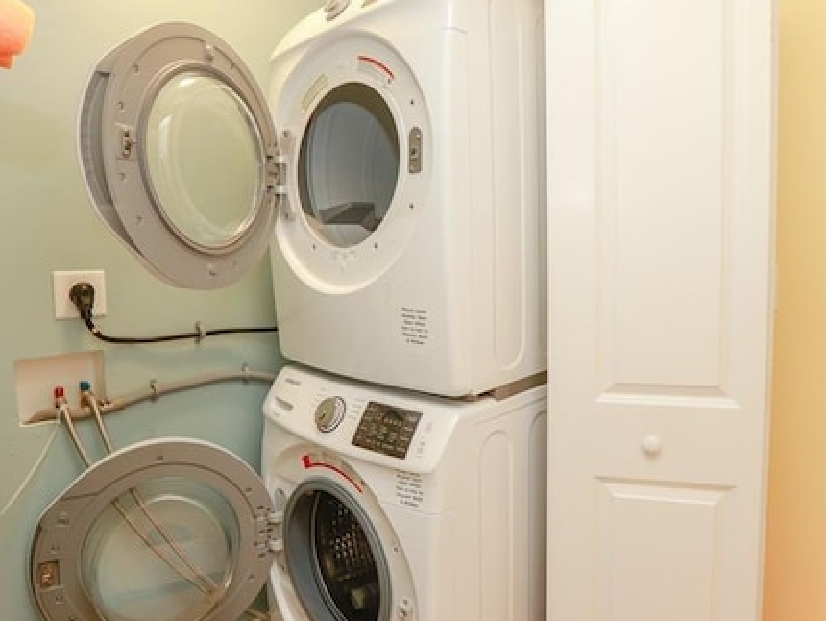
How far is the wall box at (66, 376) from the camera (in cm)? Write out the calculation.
Opposite edges: (15, 392), (105, 380)
True size ~ 23.6 cm
Size in the image = sqrt((105 - 15)**2 + (392 - 380)**2) = 91 px
Focal length ~ 530 px
Distance from the camera = focal length * true size / size in the image = 530 * 23.6 / 91 = 137.5 cm
